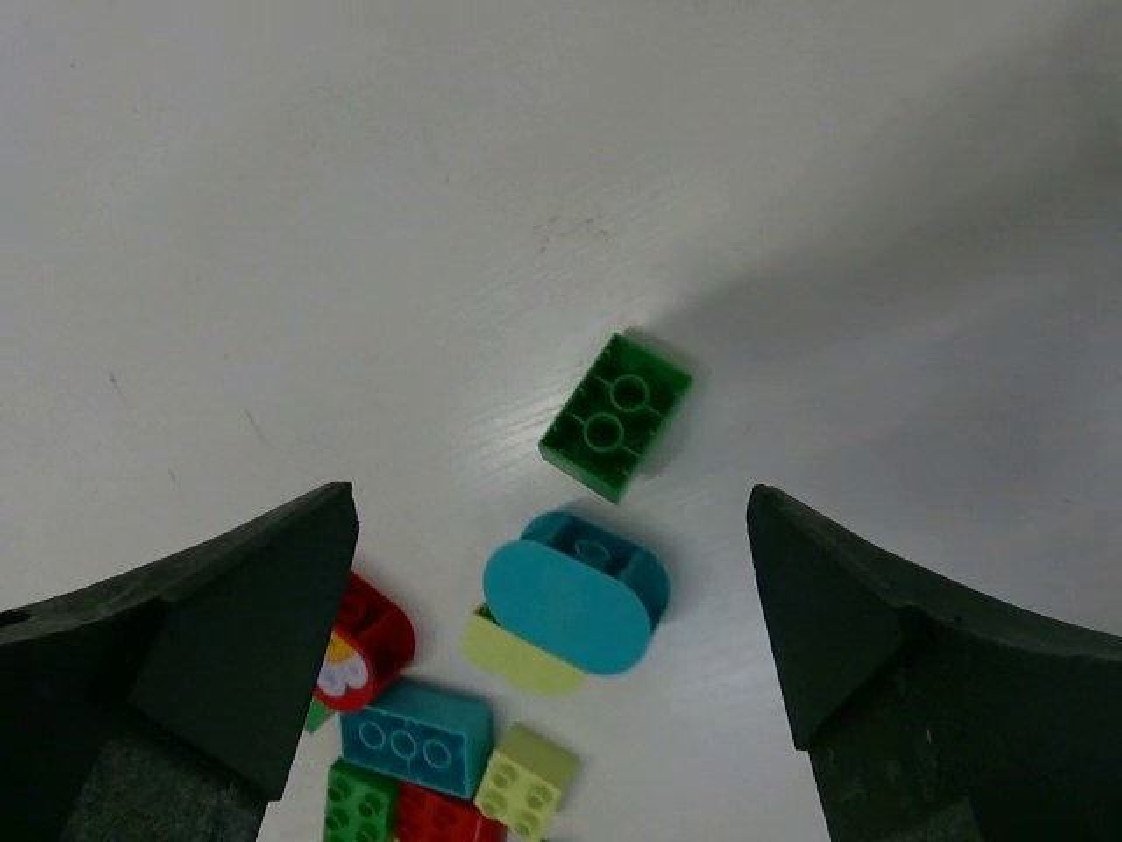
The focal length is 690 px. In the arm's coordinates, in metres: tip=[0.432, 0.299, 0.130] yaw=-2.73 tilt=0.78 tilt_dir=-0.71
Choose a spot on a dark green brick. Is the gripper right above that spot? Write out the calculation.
Dark green brick: pixel (617, 413)
Spot straight below the gripper: (665, 429)
Offset right in the image ≈ -0.016 m
Offset up in the image ≈ 0.005 m
Image right, in the arm's axes = (cos(yaw), sin(yaw)) = (cos(-2.73), sin(-2.73)) = (-0.916, -0.400)
Image up, in the arm's axes = (-sin(yaw), cos(yaw)) = (0.400, -0.916)
Move = offset right * image right + offset up * image up = -0.016 * (-0.916, -0.400) + 0.005 * (0.400, -0.916) = (0.017, 0.002) m
New position = tip + move = (0.432, 0.299) + (0.017, 0.002) = (0.449, 0.301) m
Distance to move = sqrt(0.017^2 + 0.002^2) = 0.017 m
Lined up (within 0.02 m)? 0.017 < 0.02, so yes
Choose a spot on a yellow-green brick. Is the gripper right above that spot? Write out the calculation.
Yellow-green brick: pixel (532, 770)
Spot straight below the gripper: (665, 429)
Offset right in the image ≈ -0.050 m
Offset up in the image ≈ -0.143 m
Image right, in the arm's axes = (cos(yaw), sin(yaw)) = (cos(-2.73), sin(-2.73)) = (-0.916, -0.400)
Image up, in the arm's axes = (-sin(yaw), cos(yaw)) = (0.400, -0.916)
Move = offset right * image right + offset up * image up = -0.050 * (-0.916, -0.400) + (-0.143) * (0.400, -0.916) = (-0.011, 0.151) m
New position = tip + move = (0.432, 0.299) + (-0.011, 0.151) = (0.421, 0.450) m
Distance to move = sqrt((-0.011)^2 + 0.151^2) = 0.151 m
Lined up (within 0.02 m)? 0.151 >= 0.02, so no
